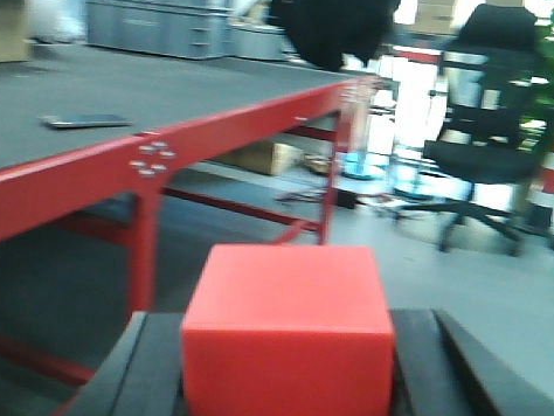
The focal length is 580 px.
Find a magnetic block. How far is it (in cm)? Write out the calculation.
Pixel: (288, 331)
Edge pixels: (184, 368), (390, 368)
Apparent span = 390 - 184 = 206 px
Physical span ~ 3.4 cm
Distance = focal length * physical span / apparent span = 580 * 3.4 / 206 = 9.6 cm
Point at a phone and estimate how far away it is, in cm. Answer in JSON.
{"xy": [54, 120], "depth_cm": 105.9}
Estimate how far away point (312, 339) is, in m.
0.092
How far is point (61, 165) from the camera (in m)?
0.989
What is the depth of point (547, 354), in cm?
219.0
